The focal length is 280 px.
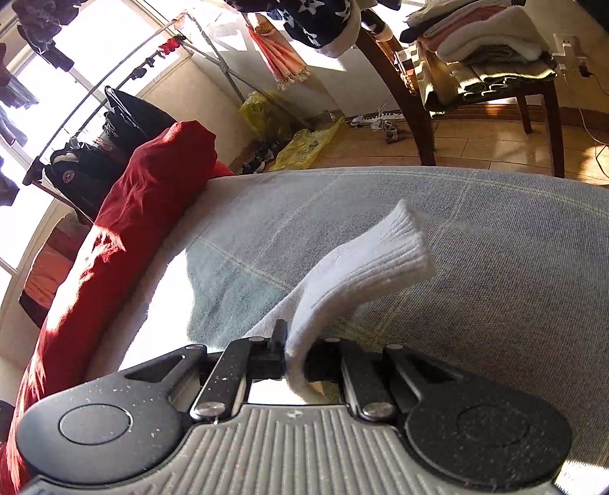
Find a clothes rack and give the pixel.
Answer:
(118, 85)

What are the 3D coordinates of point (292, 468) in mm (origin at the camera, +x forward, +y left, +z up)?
(41, 0, -37)

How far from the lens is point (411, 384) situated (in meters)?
0.065

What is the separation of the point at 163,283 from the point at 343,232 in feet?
0.933

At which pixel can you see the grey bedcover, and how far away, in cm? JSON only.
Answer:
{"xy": [495, 289], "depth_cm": 10.9}

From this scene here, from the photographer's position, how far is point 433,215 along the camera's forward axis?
0.162 meters

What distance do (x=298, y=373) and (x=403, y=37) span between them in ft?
2.198

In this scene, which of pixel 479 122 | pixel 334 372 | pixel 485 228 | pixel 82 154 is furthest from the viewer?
pixel 82 154

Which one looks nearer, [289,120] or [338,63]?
[338,63]

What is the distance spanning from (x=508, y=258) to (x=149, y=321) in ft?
1.259

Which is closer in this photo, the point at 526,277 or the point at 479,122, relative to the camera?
the point at 526,277

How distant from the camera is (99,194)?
1.043m

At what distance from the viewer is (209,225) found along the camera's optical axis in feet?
1.260

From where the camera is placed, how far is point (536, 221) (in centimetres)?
11.3

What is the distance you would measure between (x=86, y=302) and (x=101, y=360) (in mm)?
132

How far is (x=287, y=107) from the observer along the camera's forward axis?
179.2cm

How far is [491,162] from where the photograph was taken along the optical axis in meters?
0.759

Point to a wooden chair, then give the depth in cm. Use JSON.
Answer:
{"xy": [419, 114], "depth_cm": 54.9}

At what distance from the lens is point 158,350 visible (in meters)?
0.274

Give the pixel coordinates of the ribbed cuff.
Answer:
[409, 240]

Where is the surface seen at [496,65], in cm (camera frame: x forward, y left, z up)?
(32.5, -37.0, 36.1)

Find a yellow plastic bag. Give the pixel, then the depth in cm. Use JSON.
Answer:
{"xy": [305, 147], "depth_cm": 165.2}
